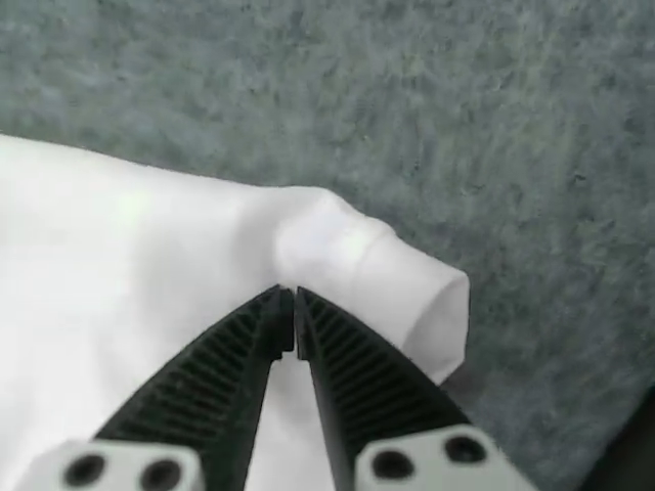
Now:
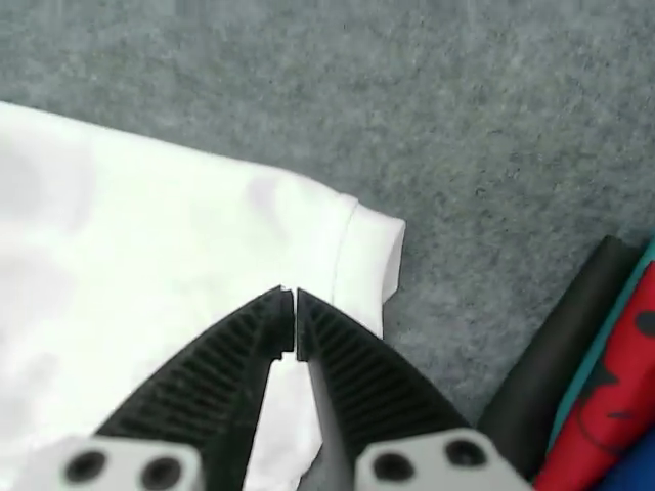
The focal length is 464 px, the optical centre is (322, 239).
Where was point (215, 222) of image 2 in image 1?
[168, 233]
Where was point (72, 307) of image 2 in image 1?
out of view
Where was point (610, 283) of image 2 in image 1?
out of view
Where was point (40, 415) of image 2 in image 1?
out of view
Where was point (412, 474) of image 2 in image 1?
on the gripper
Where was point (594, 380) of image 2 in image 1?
out of view
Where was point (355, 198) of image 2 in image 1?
moved
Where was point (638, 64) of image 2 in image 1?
out of view
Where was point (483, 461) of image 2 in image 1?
on the gripper
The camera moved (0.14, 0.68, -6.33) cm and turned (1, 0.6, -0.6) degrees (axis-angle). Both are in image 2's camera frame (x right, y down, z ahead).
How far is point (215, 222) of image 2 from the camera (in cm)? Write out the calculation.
In image 1: (168, 233)
Lens distortion: small
Without the rotation = (168, 233) rotated by (-1, -0.6, 0.6) degrees = (163, 239)
Shift in x = 163 − 215 = -52 px
Pixels from centre = 163 − 322 = -159 px
Depth = (focal length × move right − pixels from centre × move ahead) / shift = (464 × 0.14 − (-159) × (-6.33)) / (-52) = (64.96 − 1006.47) / (-52) = -941.51 / (-52) = 18.1 cm
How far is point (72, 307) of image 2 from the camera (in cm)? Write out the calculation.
In image 1: out of view, so can't triangulate
Estimated depth ≈ 18.9 cm
